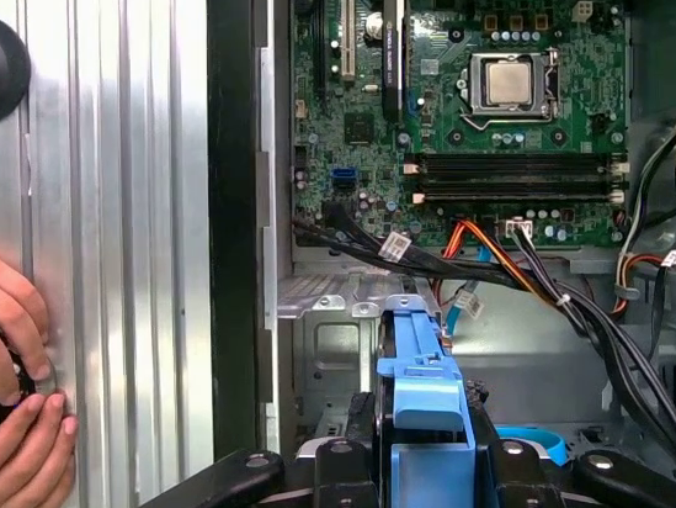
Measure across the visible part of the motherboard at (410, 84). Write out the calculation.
True size ≈ 24.3 cm
Edge pixels: (293, 84), (626, 84)
Size in pixels = 626 - 293 = 333 px
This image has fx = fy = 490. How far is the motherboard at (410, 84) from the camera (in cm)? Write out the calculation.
Distance = focal length · true size / size in pixels = 490 · 24.3 / 333 = 35.8 cm
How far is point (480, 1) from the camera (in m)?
0.353
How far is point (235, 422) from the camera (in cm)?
20.3
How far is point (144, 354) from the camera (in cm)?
38.1
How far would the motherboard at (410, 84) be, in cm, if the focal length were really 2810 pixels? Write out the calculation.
Distance = focal length · true size / size in pixels = 2810 · 24.3 / 333 = 205.1 cm
